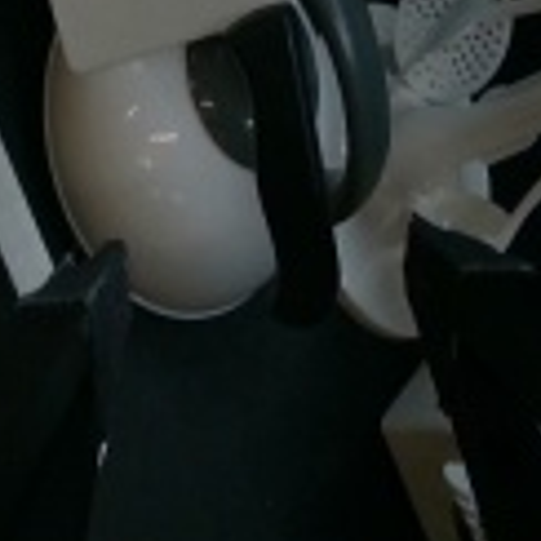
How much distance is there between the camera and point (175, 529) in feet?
1.015

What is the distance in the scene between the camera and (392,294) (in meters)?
0.390

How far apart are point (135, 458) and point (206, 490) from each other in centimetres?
3.6

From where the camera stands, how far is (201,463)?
1.054 feet

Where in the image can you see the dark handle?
(281, 130)

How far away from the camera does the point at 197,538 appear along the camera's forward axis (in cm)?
31.5

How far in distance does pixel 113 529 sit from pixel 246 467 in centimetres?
6.9

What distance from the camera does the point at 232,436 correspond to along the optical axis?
333mm

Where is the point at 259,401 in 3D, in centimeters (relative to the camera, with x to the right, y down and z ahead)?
(-0.6, 4.7, 34.4)

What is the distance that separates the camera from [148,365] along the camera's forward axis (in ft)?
1.027

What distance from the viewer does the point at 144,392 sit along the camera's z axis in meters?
0.310

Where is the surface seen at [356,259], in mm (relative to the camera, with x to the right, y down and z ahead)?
(47, -5, 385)

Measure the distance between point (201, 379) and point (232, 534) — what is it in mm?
54

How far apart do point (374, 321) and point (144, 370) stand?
0.446 feet

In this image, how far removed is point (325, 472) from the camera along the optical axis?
36.0cm
